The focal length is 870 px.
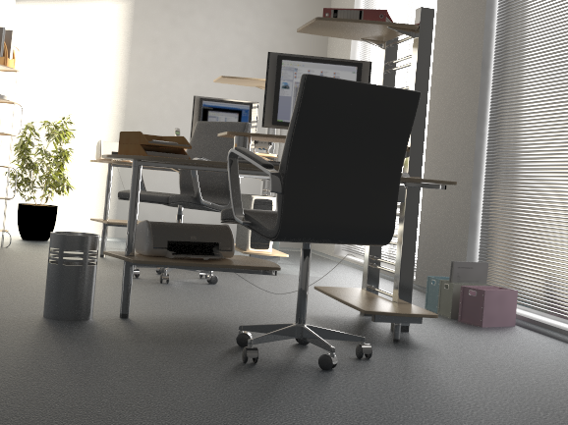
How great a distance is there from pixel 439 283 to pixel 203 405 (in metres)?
2.60

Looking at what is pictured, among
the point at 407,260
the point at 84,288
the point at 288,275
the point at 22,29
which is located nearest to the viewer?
the point at 84,288

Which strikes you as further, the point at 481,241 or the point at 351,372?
the point at 481,241

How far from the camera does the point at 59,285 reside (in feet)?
12.6

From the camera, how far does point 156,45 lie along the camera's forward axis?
843 cm

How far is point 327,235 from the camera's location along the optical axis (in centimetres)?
318

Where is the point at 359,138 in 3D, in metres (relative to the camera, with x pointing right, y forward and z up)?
(0.27, 3.15, 0.27)

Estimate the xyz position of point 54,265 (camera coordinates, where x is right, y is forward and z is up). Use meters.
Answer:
(-0.98, 3.84, -0.23)

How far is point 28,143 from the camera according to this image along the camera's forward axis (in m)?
7.64

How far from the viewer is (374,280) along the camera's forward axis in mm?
4621

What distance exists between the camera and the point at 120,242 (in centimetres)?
823

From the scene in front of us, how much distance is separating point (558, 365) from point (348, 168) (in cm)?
127

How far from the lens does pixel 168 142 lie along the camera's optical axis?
4089mm

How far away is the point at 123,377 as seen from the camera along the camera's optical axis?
286 centimetres

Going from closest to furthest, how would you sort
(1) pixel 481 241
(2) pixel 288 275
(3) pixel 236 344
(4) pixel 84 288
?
(3) pixel 236 344, (4) pixel 84 288, (1) pixel 481 241, (2) pixel 288 275

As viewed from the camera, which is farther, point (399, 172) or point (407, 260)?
point (407, 260)

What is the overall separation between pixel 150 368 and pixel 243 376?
0.31 meters

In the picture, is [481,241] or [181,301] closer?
[181,301]

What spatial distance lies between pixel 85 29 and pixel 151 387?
6143 mm

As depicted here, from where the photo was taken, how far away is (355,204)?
3.21 metres

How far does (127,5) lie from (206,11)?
2.49 ft

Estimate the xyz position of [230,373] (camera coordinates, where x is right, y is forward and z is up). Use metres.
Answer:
(-0.18, 3.02, -0.55)

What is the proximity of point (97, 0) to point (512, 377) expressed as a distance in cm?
625
